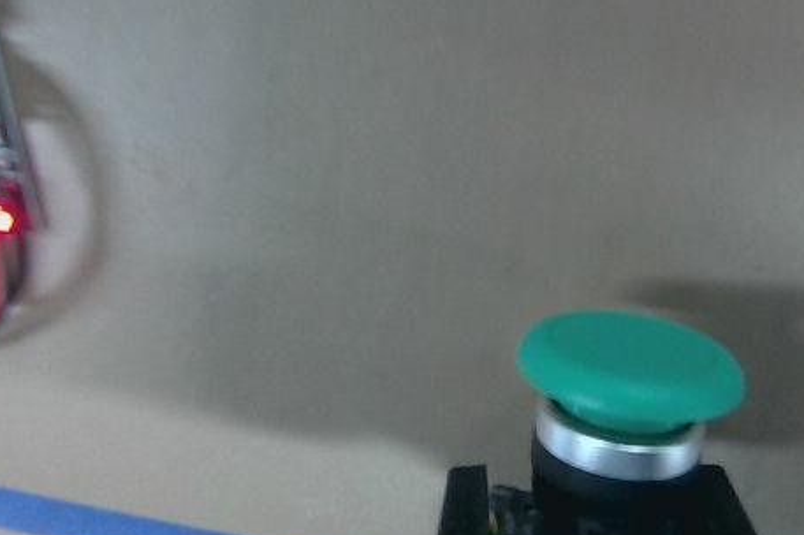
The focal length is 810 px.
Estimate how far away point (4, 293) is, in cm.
19.3
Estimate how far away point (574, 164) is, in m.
0.180
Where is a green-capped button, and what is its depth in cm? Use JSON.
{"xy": [630, 373], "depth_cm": 14.3}
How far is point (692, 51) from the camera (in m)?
0.175
